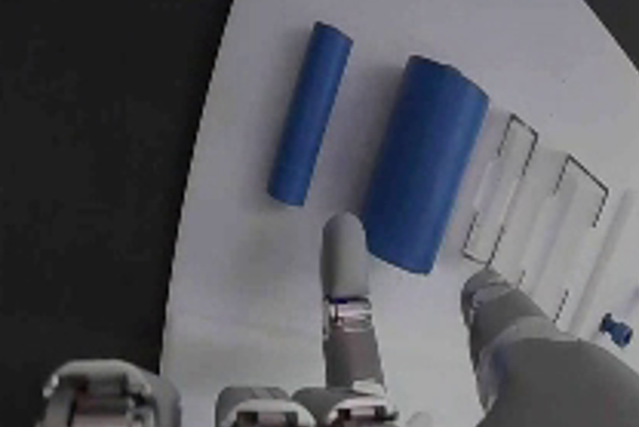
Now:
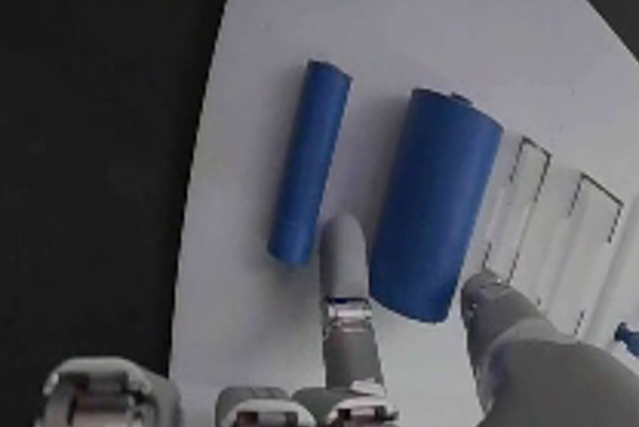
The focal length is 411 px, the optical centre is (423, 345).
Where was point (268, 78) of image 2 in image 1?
[278, 38]
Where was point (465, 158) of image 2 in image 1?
[452, 120]
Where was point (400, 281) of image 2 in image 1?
[388, 231]
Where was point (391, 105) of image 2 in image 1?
[388, 70]
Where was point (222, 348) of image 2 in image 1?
[221, 282]
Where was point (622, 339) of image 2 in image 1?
[607, 329]
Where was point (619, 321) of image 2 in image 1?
[605, 311]
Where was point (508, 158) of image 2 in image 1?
[496, 131]
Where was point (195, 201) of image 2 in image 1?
[203, 142]
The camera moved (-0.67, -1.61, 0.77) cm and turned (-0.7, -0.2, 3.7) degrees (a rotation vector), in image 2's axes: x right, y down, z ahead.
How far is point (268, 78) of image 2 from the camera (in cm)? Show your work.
Same point in image 1: (278, 38)
Lens distortion: too large to triangulate
Depth by eye ≈ 11.3 cm
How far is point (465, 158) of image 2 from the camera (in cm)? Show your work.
Same point in image 1: (452, 120)
Lens distortion: too large to triangulate
Depth by eye ≈ 12.2 cm
